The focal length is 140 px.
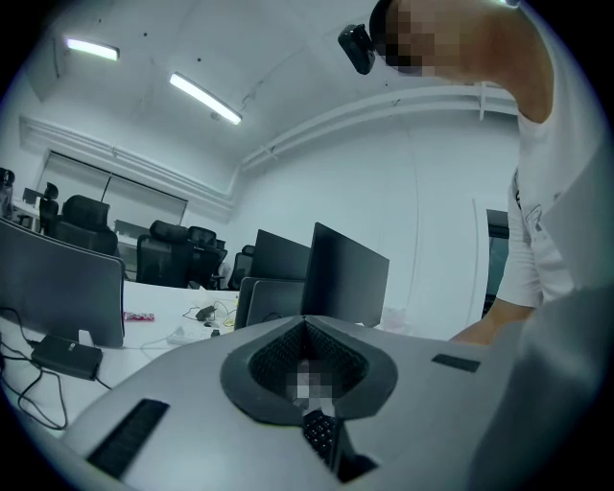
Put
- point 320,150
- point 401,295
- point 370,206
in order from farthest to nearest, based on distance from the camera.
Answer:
point 320,150
point 370,206
point 401,295

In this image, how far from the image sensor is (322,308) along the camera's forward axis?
37.8 cm

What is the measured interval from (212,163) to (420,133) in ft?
12.208

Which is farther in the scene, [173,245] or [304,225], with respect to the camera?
[304,225]

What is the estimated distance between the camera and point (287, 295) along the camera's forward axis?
59.8 centimetres

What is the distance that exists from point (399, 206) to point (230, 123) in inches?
125.30

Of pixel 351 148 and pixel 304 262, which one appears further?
pixel 351 148

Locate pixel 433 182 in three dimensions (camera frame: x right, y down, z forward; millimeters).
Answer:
(1173, -583, 1011)

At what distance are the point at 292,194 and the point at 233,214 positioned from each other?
6.262 ft

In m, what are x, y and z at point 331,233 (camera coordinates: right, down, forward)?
(0.072, -0.034, 0.393)

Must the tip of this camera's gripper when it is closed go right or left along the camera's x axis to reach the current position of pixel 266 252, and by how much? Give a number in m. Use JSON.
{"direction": "left", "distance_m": 0.192}

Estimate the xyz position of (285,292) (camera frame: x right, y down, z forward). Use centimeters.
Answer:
(-8.3, 19.8, 58.9)

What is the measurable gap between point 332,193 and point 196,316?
174.7cm

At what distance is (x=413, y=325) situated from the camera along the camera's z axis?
91.2cm

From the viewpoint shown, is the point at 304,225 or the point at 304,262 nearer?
the point at 304,262

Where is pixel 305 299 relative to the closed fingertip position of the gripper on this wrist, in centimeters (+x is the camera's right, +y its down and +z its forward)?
(-0.7, 7.6, 22.7)

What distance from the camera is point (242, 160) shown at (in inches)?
105.98

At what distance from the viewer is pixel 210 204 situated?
2925mm

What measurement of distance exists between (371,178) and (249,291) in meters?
1.588

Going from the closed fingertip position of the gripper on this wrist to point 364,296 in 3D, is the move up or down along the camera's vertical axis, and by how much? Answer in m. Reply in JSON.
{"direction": "down", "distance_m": 0.151}

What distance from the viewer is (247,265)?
2.091m

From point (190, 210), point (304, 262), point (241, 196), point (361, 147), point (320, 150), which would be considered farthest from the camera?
point (241, 196)

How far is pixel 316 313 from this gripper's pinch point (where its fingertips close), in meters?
0.281

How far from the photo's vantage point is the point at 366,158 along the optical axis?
1504 mm

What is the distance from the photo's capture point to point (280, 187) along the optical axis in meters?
2.414

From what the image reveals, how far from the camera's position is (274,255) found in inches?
27.70

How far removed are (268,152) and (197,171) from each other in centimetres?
162.1
